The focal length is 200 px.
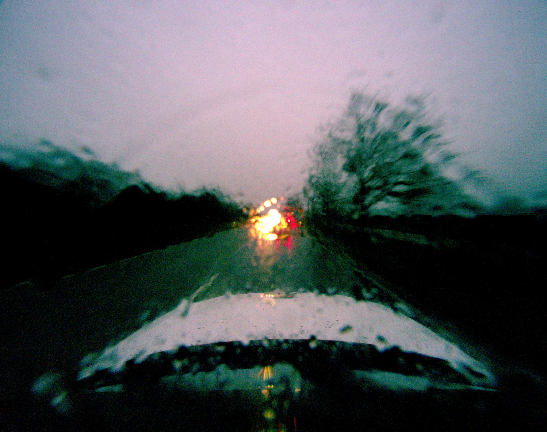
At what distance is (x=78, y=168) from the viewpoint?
11488 millimetres

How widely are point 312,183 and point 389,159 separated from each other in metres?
17.2

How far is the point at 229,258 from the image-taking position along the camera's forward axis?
759cm

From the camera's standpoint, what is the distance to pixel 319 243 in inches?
444

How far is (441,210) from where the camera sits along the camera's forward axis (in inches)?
367

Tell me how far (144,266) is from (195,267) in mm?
1570

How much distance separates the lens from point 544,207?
5.09 m

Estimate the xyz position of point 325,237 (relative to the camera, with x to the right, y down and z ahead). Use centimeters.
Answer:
(335, 155, 1411)

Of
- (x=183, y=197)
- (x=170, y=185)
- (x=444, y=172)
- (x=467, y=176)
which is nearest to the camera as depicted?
(x=467, y=176)

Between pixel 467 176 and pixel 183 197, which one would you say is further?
pixel 183 197

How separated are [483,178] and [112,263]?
50.7 ft

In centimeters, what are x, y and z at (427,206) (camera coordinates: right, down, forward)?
(722, -41, 983)

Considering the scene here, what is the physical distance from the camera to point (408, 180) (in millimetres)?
11319

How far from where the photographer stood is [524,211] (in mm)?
5496

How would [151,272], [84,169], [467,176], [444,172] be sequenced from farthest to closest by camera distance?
[84,169] → [444,172] → [467,176] → [151,272]

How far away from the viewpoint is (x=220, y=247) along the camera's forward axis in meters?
10.3

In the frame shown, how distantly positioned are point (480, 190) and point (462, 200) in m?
1.73

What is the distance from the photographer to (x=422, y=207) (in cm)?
986

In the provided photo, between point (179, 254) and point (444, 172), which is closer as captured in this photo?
point (179, 254)

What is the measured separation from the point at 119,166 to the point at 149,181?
103 inches

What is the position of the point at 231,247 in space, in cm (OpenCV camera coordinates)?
(-222, 156, 988)

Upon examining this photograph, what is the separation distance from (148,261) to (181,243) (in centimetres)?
488

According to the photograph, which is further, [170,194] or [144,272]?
[170,194]
